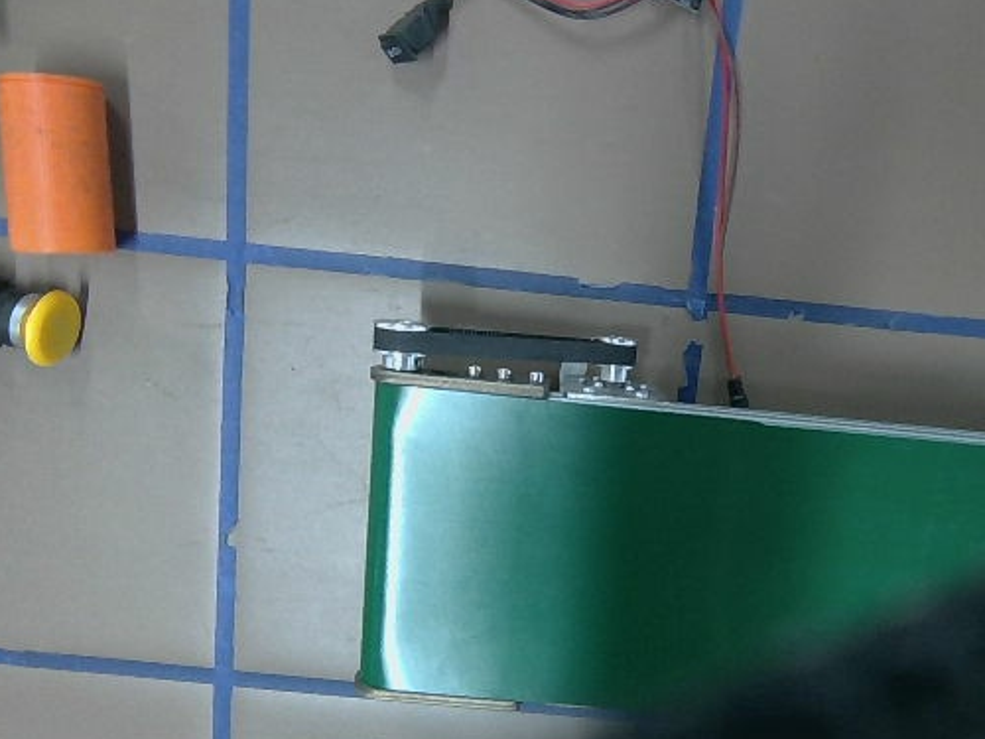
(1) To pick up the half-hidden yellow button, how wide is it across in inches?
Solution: ~1.4 inches
